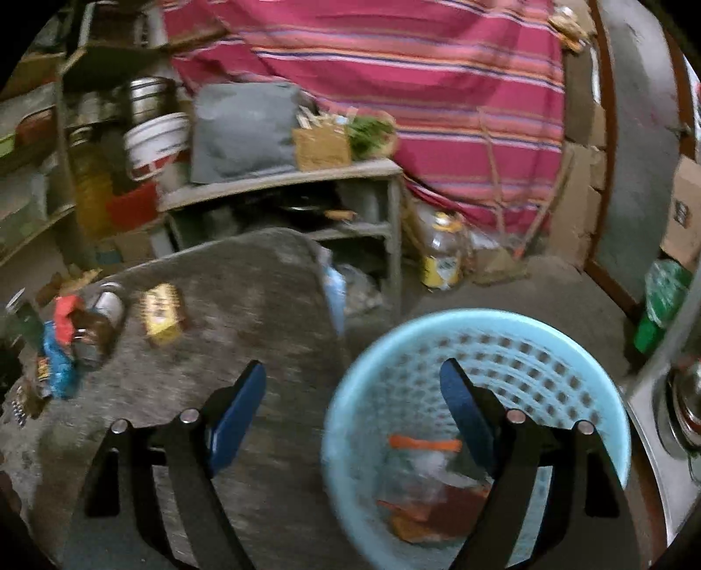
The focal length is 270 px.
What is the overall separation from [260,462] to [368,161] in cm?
81.5

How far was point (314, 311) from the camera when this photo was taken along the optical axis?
296mm

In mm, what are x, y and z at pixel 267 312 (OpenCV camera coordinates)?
(-91, 27, 283)

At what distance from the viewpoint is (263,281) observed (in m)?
0.335

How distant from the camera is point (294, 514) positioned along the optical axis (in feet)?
0.381

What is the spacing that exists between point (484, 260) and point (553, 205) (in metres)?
0.565

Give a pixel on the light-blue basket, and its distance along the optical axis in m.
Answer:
(351, 417), 0.168 m

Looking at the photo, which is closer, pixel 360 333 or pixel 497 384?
pixel 497 384

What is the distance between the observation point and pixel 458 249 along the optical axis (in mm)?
1029

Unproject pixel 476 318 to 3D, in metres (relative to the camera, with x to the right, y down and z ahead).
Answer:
(0.120, 0.030, 0.241)

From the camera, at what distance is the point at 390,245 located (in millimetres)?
827

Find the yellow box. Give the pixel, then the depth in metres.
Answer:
(162, 314), 0.269 metres

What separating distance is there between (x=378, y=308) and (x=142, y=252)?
0.882m

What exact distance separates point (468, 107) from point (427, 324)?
1.168 m

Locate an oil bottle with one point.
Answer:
(443, 250)

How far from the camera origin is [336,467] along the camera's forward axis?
13.5 cm

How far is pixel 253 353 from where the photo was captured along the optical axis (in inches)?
9.25

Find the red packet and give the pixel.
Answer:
[66, 314]

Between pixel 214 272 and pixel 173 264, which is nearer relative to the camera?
pixel 214 272

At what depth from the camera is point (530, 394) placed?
0.779 ft

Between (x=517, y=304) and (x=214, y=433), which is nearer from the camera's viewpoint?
(x=214, y=433)
